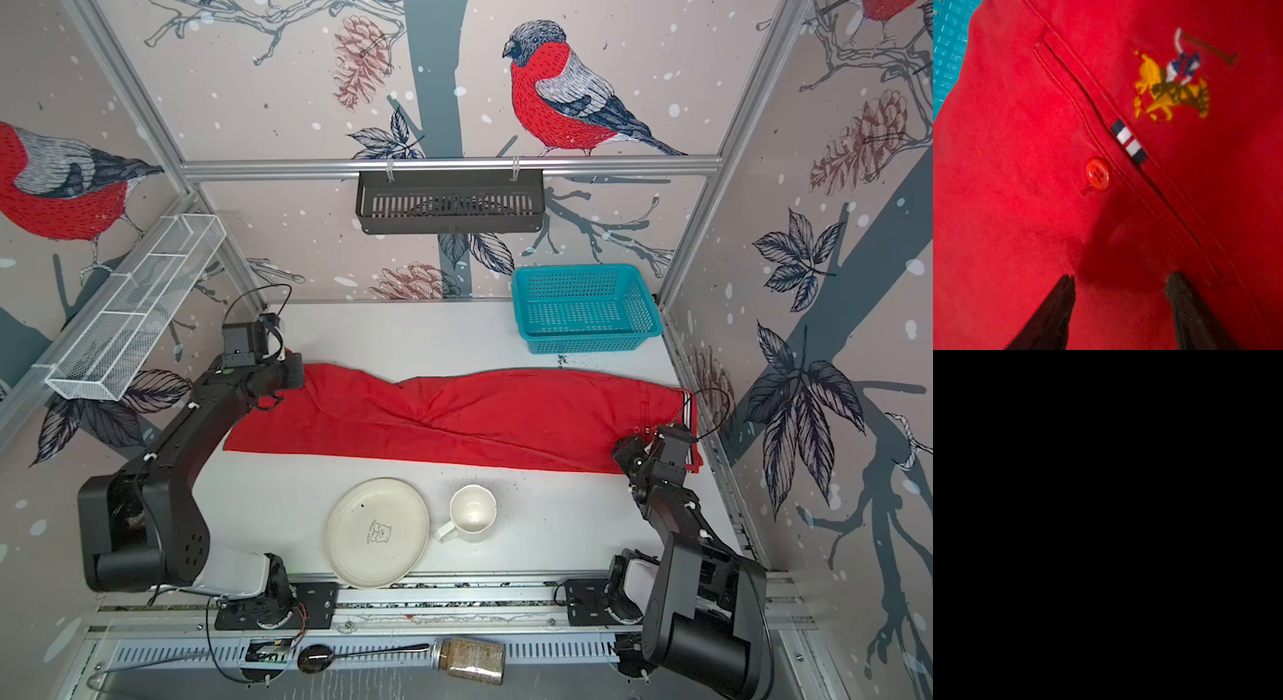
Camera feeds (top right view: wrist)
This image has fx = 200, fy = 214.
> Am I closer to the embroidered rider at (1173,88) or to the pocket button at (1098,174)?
the pocket button
